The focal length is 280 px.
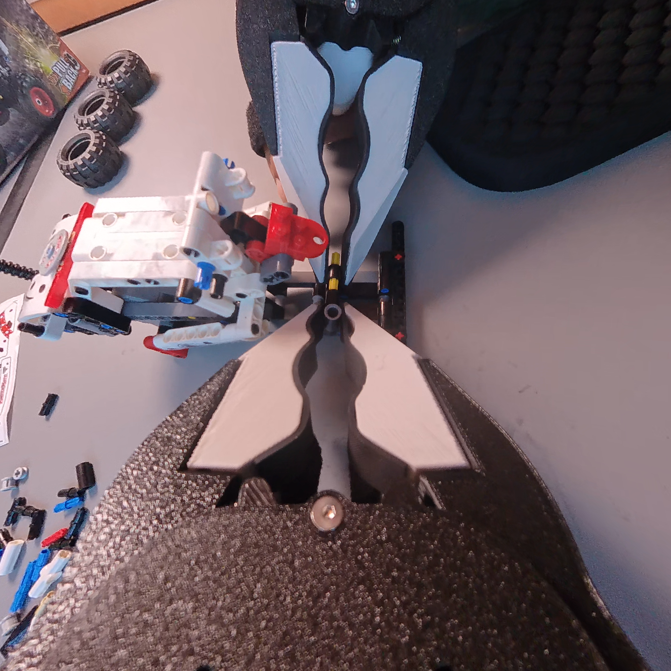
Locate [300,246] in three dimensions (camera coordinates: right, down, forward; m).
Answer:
(-0.013, -0.034, 0.108)

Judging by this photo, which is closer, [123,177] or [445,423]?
[445,423]

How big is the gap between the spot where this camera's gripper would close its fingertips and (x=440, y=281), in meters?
0.067

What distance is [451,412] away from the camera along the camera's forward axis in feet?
0.254

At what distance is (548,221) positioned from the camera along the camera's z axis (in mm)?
163

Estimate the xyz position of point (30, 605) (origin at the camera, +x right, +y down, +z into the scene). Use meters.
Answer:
(-0.179, 0.159, 0.166)

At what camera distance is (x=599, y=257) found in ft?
0.495

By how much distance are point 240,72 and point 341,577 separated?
0.396 metres

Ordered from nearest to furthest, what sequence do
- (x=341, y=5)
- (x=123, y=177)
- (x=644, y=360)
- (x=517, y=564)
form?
(x=517, y=564), (x=341, y=5), (x=644, y=360), (x=123, y=177)

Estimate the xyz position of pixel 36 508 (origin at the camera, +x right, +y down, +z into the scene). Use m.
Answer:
(-0.195, 0.113, 0.184)

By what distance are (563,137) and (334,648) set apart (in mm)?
230

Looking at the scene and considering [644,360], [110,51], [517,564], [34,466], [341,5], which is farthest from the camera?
[110,51]

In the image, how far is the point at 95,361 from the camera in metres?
0.212

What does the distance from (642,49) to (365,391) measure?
0.839 ft

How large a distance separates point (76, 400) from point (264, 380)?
206 mm

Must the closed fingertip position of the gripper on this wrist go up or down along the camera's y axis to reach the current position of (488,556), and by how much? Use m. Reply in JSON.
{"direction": "down", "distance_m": 0.051}

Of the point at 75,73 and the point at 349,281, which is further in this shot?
the point at 75,73

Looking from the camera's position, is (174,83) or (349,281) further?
(174,83)

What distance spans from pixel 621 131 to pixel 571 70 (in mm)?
50

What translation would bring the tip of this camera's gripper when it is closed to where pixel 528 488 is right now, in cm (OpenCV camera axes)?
(4.1, 4.7, -9.2)

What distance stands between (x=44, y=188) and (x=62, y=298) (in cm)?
29.9

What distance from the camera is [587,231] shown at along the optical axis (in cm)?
15.6

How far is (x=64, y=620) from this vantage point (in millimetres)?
43

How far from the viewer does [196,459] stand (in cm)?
6.5

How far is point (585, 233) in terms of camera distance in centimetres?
15.6

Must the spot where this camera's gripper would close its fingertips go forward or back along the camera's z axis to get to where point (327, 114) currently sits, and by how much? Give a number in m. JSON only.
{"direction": "back", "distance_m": 0.027}

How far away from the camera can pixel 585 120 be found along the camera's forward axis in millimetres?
155
